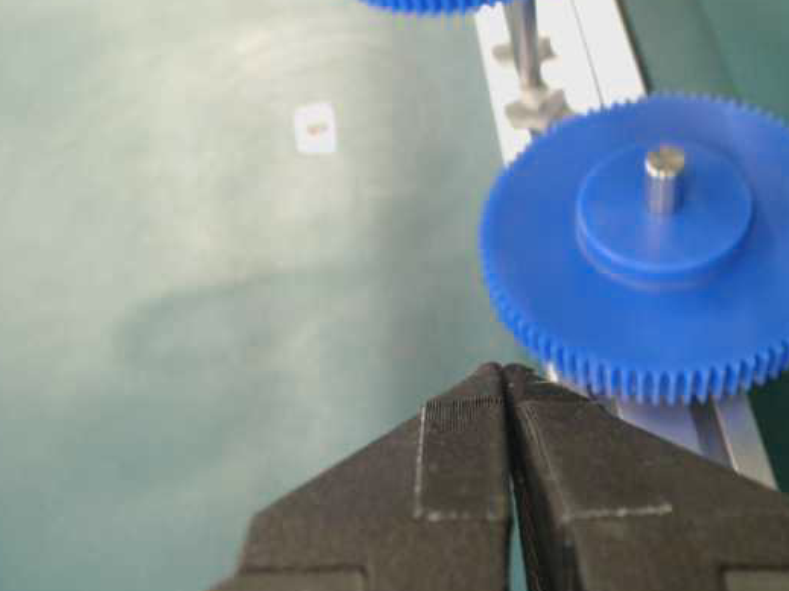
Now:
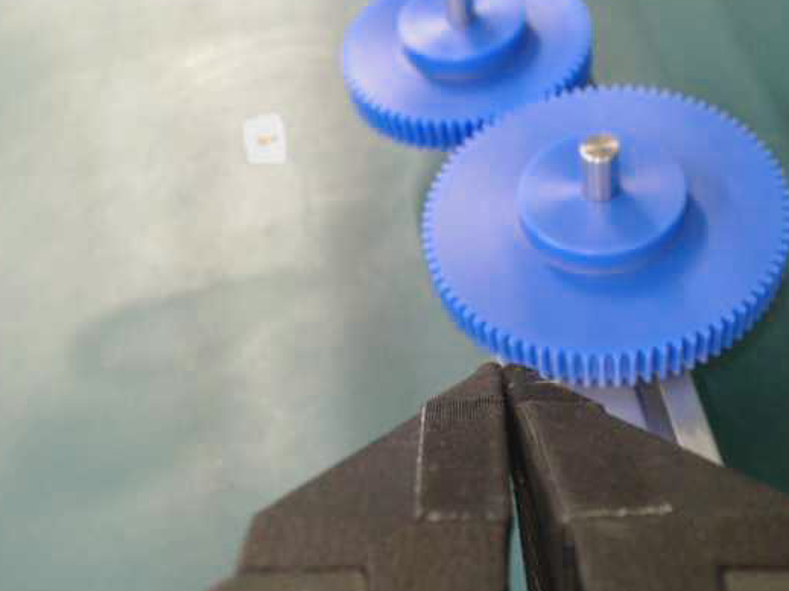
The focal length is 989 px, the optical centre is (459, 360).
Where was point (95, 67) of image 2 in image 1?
[144, 47]
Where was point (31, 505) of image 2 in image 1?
[75, 492]
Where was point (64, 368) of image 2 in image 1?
[110, 355]
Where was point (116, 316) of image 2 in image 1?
[162, 304]
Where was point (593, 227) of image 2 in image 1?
[653, 240]
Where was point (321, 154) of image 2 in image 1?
[372, 146]
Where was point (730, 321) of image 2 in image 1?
out of view
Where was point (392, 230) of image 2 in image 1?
[443, 228]
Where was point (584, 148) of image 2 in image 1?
[649, 161]
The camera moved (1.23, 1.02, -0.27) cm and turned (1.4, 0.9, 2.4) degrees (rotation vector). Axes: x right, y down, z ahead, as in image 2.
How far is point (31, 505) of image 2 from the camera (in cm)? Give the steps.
In image 1: (75, 492)
Lens distortion: small
Without the rotation = (75, 492) rotated by (-1.4, -0.9, -2.4) degrees = (62, 534)
Parallax in x = 62 - 31 = 31 px
Pixels from centre = 62 - 459 = -397 px
Depth = (focal length · move right - pixels from centre · move ahead) / parallax = (989 · 1.23 - (-397) · (-0.27)) / 31 = (1216.47 - 107.19) / 31 = 1109.28 / 31 = 35.8 cm
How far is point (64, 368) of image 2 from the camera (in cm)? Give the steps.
In image 1: (110, 355)
Lens distortion: small
Without the rotation = (110, 355) rotated by (-1.4, -0.9, -2.4) degrees = (93, 394)
Parallax in x = 93 - 64 = 29 px
Pixels from centre = 93 - 459 = -366 px
Depth = (focal length · move right - pixels from centre · move ahead) / parallax = (989 · 1.23 - (-366) · (-0.27)) / 29 = (1216.47 - 98.82) / 29 = 1117.65 / 29 = 38.5 cm
